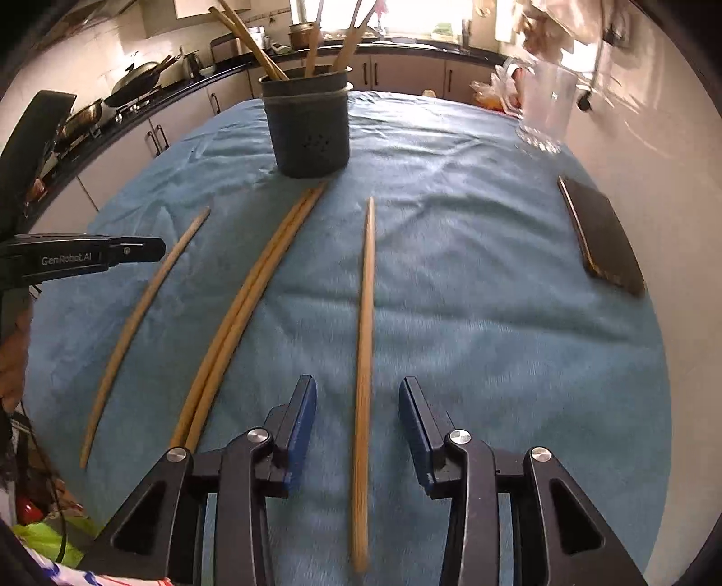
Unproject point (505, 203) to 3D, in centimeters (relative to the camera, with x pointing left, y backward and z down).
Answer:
(-13.5, -21.0, -9.7)

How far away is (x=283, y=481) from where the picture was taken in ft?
0.203

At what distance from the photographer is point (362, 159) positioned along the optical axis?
25.4 centimetres

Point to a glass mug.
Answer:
[541,107]

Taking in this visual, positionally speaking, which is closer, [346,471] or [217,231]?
[346,471]

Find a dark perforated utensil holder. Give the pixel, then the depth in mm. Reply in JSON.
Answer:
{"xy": [312, 126], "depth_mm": 192}

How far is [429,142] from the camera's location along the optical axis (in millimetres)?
279

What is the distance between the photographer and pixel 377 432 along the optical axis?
0.120m

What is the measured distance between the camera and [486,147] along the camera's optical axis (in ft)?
0.909

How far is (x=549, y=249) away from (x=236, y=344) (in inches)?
9.34

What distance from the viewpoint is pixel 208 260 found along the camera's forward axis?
0.185 meters

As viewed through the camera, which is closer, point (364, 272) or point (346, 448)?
point (346, 448)

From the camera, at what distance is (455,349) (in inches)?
5.54

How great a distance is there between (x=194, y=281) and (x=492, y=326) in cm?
20.0

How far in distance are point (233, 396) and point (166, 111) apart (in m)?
1.310

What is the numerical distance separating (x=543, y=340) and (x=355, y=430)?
4.77 inches

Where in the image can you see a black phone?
(600, 235)

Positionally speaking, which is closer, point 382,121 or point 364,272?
point 364,272

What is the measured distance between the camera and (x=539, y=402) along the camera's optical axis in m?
0.119

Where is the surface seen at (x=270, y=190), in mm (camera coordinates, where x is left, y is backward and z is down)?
(79, -229, -111)
